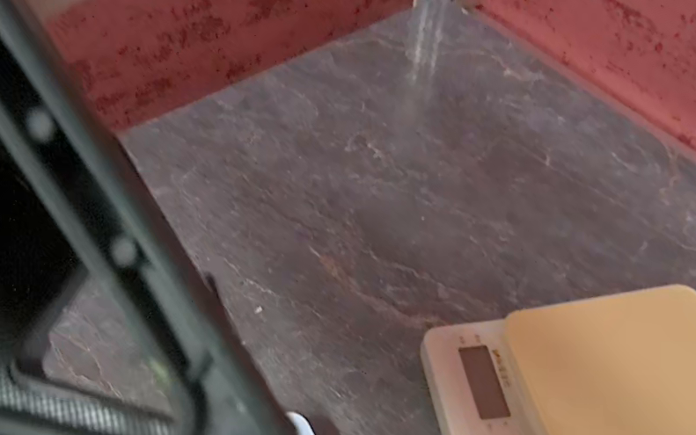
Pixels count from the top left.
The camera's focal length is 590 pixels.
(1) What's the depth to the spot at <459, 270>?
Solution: 451 mm, roughly.
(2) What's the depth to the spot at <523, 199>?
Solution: 505 mm, roughly.
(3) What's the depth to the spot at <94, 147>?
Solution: 61 mm, roughly.
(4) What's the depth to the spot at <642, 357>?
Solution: 368 mm, roughly.
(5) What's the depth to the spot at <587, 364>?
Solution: 362 mm, roughly.
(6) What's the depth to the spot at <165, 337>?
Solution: 61 mm, roughly.
